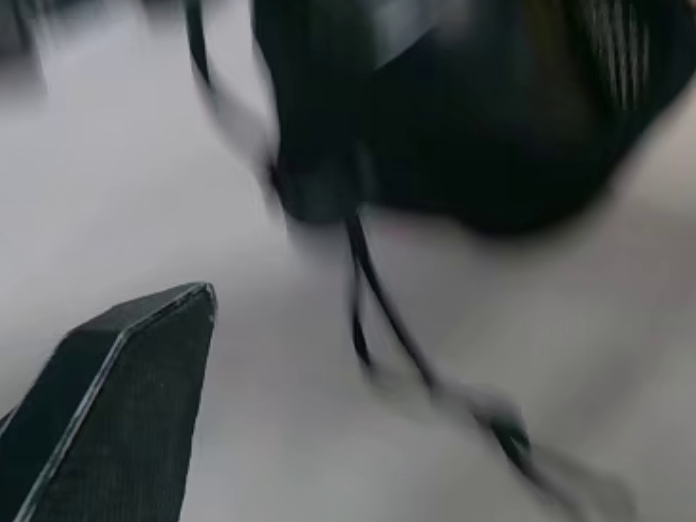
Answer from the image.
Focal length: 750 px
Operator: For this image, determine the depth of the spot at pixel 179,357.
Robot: About 9.0 centimetres.
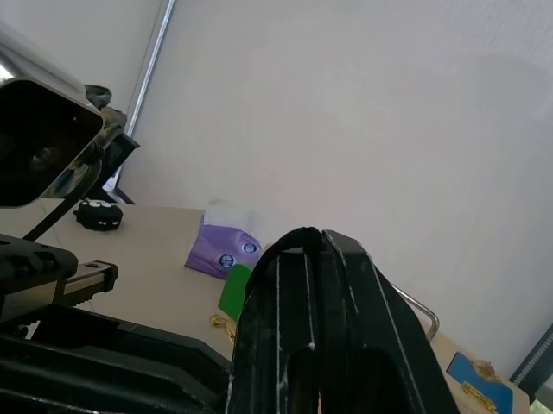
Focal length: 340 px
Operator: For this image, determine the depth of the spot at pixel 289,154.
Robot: About 79.4 centimetres.
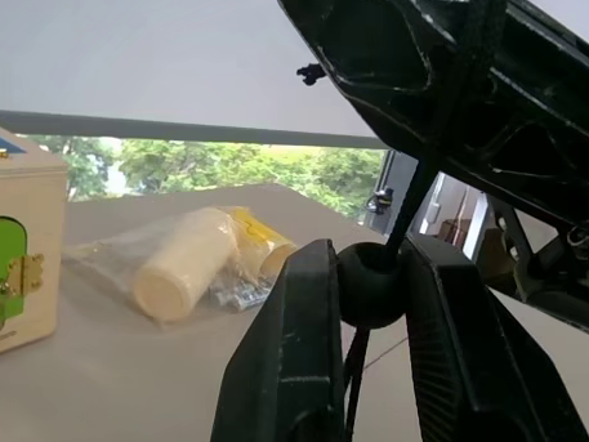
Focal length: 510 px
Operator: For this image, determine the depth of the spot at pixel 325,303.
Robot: About 7.4 centimetres.
